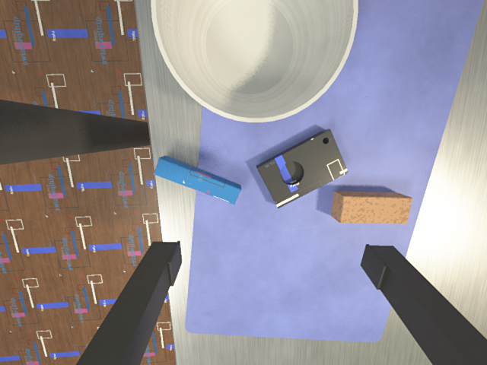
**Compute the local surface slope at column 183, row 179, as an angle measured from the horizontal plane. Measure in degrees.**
0

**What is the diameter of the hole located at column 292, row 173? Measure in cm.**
2.4

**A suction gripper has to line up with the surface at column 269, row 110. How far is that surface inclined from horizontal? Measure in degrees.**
66

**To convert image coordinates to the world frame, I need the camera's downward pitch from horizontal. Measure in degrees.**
77

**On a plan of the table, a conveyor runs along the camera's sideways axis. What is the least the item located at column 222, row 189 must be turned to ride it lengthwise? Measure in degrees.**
23

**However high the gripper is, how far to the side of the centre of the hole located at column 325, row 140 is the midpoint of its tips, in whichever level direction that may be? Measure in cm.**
9.1

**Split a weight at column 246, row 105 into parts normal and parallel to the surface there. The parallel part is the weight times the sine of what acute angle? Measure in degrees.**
55

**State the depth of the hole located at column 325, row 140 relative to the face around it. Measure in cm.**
0.7

